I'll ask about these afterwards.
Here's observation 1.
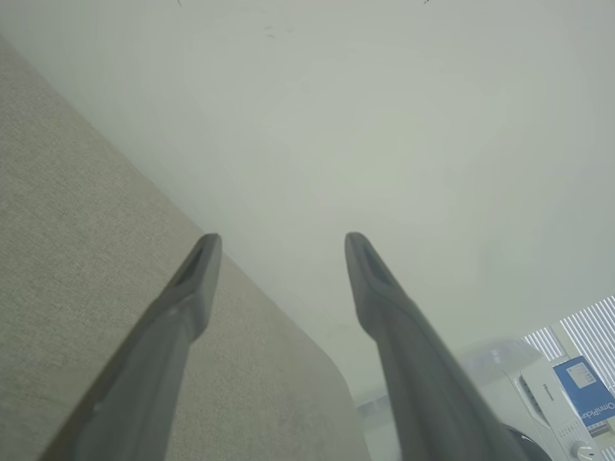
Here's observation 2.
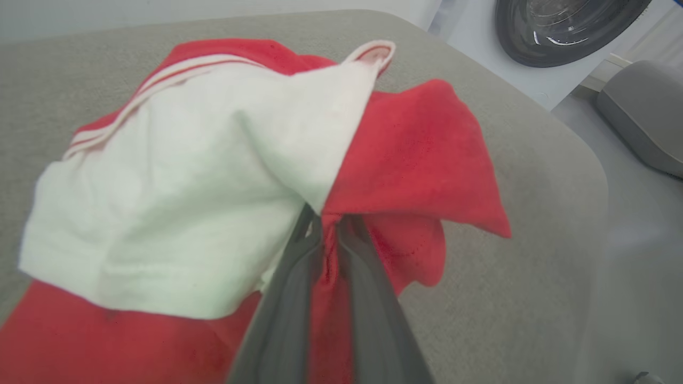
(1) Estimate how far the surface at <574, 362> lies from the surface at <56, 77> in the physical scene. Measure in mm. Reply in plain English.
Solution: Around 415 millimetres, point to point.
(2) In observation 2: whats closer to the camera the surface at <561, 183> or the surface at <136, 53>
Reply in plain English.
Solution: the surface at <136, 53>
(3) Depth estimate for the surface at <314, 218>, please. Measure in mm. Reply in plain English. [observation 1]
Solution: I'd say 704 millimetres.
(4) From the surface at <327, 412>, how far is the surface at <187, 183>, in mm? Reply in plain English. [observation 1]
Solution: Around 484 millimetres.
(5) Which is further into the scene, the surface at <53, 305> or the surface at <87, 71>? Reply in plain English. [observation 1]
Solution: The surface at <87, 71> is further away.
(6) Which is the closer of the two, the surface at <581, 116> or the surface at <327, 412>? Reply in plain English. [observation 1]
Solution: the surface at <327, 412>
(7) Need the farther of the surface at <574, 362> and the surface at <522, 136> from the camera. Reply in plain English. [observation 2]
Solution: The surface at <522, 136> is deeper.
